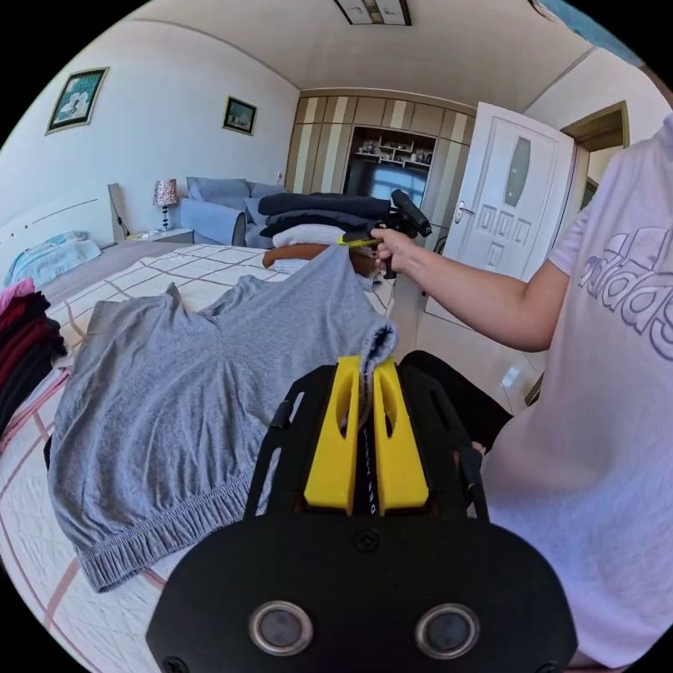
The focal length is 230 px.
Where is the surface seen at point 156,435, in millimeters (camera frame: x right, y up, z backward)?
(-227, -114, -224)

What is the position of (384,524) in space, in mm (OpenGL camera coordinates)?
(11, -46, -44)

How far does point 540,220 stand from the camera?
1.48 m

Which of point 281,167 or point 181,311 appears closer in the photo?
point 181,311

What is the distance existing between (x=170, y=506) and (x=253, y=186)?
148.15 inches

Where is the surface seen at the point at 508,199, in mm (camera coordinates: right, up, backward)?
(1519, 1307, -1571)

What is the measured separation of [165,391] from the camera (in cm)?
28.1

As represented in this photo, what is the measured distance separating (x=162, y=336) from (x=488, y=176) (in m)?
2.53

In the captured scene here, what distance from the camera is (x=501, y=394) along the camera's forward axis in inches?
55.42

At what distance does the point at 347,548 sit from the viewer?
0.130 ft

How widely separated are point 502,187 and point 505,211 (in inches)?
9.13

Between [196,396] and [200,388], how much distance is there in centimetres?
1.5

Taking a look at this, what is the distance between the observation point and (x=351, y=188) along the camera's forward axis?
12.246 ft

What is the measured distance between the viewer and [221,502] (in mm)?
187

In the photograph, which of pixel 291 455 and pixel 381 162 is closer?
pixel 291 455

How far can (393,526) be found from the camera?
0.143 ft

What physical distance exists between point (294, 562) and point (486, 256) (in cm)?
251.4

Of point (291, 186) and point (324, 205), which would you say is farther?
point (291, 186)

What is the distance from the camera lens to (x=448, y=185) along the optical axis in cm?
304.6

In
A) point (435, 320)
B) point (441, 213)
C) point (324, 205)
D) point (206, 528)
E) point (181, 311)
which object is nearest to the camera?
point (206, 528)

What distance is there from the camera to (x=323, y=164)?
353.1 cm

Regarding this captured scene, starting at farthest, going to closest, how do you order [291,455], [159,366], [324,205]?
1. [324,205]
2. [159,366]
3. [291,455]

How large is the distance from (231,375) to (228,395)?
0.119ft
